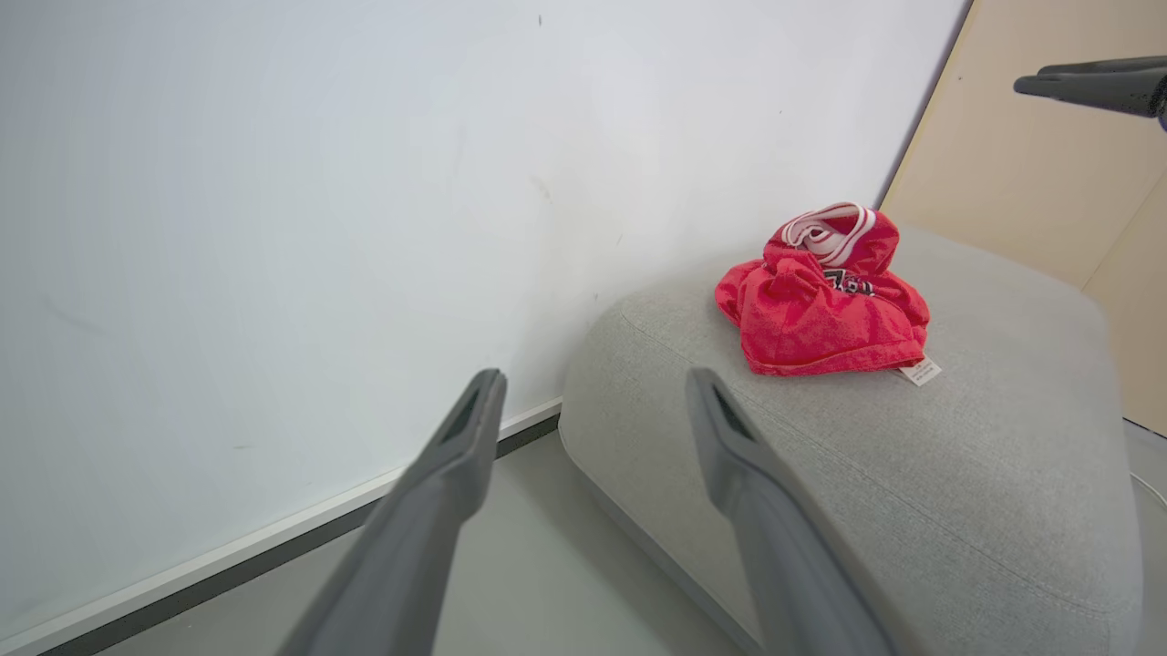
Q1. For a two-finger grasp, how wide is the clothing?
A1. 0.159 m

Q2. The clothing to the seat, how far?
A2. 0.151 m

Q3. If I'm looking through this camera, how far away is the seat?
A3. 0.350 m

